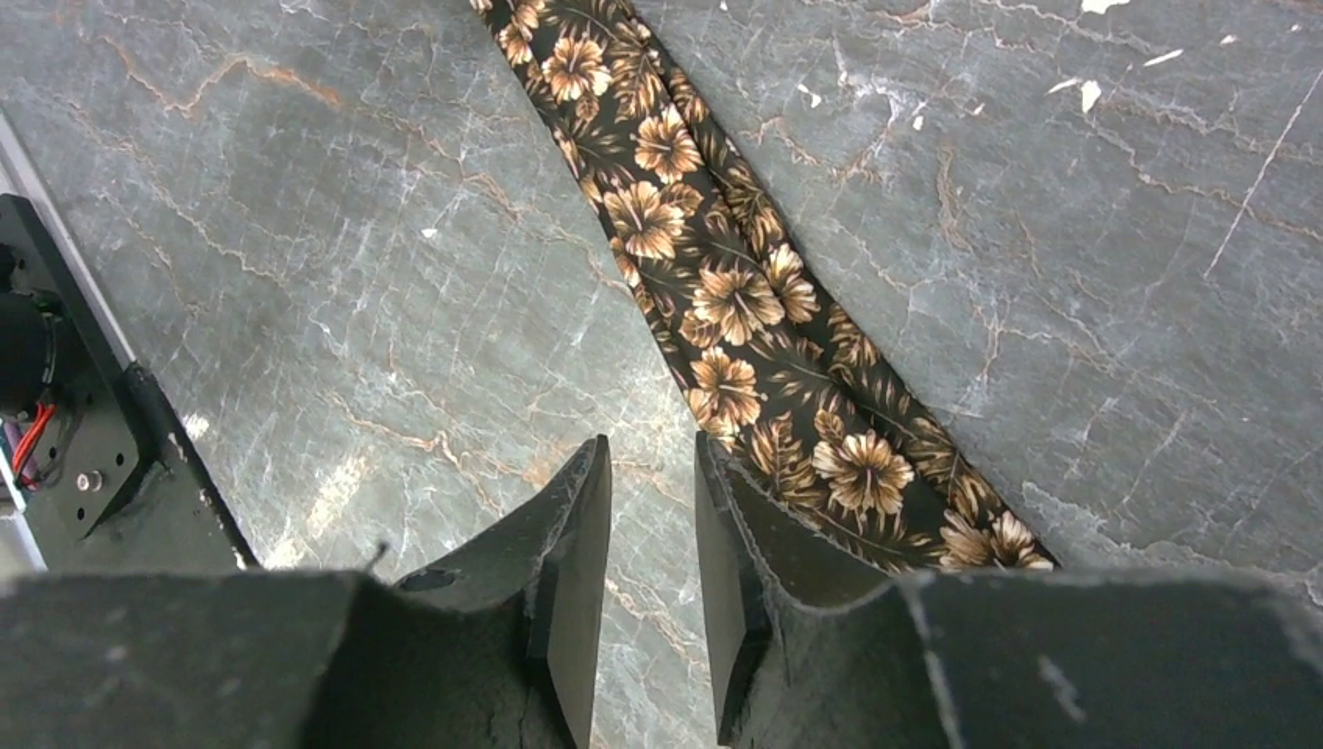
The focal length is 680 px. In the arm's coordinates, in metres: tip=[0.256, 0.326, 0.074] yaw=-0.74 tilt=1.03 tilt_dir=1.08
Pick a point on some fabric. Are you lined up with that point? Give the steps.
Fabric: at (791, 389)
Spot straight below the gripper: (733, 448)
Gap right in the picture ≈ 0.022 m
Gap up in the picture ≈ 0.016 m
Picture right, in the arm's axes = (cos(yaw), sin(yaw)) = (cos(-0.74), sin(-0.74)) = (0.738, -0.674)
Picture up, in the arm's axes = (-sin(yaw), cos(yaw)) = (0.674, 0.738)
Move = gap right × picture right + gap up × picture up = 0.022 × (0.738, -0.674) + 0.016 × (0.674, 0.738) = (0.027, -0.003) m
Goal = tip + move = (0.256, 0.326) + (0.027, -0.003) = (0.283, 0.323) m
Length of the move = √(0.027² + (-0.003)²) = 0.027 m
Lined up (within 0.02 m)? 0.027 ≥ 0.02, so no
